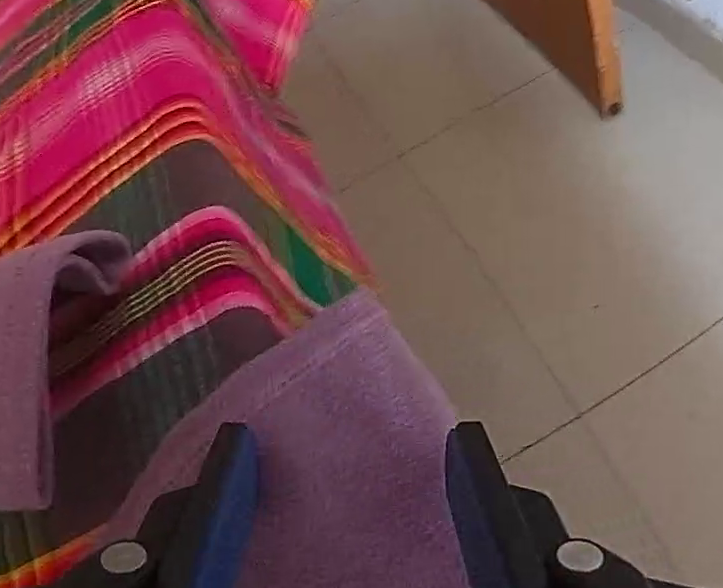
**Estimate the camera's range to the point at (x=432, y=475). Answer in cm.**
11.2

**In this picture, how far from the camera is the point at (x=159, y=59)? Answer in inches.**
9.3

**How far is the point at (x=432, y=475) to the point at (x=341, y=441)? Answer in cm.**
2.0

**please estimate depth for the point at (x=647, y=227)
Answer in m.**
0.850

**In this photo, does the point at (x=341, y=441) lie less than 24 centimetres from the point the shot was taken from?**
Yes.

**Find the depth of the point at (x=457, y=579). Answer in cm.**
10.3

